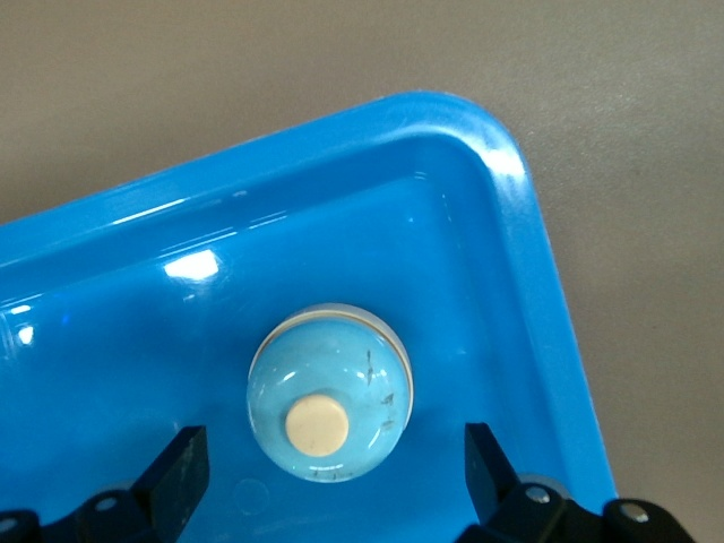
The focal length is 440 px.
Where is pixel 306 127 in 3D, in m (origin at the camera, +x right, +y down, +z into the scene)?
(-0.019, -0.048, 0.143)

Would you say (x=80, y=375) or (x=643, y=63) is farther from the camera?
(x=80, y=375)

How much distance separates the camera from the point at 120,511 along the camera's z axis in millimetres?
100

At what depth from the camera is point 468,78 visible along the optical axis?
16.9 cm

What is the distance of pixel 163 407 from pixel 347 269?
0.329 ft

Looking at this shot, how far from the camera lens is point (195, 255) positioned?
0.181 m

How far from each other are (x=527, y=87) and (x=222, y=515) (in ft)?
0.718

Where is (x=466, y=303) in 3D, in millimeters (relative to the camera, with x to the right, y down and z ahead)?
(41, 12, 175)

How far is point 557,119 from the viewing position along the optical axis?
0.554 ft

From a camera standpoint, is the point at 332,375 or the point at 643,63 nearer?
the point at 332,375

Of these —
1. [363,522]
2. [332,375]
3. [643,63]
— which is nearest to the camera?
[332,375]

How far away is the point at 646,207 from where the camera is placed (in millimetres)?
170

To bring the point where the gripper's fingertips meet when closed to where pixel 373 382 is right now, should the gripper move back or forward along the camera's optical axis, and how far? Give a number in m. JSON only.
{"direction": "back", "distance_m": 0.019}

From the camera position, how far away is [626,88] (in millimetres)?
166

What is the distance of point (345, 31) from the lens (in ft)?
0.560

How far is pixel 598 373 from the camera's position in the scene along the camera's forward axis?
0.578 feet

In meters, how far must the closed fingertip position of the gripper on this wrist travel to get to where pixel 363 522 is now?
0.053

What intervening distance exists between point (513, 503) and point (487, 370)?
78 mm

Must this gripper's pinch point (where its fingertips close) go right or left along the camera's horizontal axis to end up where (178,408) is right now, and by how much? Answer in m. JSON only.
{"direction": "left", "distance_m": 0.069}

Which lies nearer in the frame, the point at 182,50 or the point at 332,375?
the point at 332,375

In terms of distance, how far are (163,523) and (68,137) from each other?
157mm

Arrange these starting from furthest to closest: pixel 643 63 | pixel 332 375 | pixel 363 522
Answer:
pixel 363 522 > pixel 643 63 > pixel 332 375

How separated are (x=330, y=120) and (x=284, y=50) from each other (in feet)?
0.176

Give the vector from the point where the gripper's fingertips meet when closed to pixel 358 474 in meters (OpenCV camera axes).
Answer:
(0.009, 0.010, -0.013)

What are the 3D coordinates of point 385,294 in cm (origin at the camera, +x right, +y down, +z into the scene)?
(0.8, 0.9, 17.7)

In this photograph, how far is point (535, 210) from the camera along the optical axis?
14.2 centimetres

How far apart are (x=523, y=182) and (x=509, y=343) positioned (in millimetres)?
59
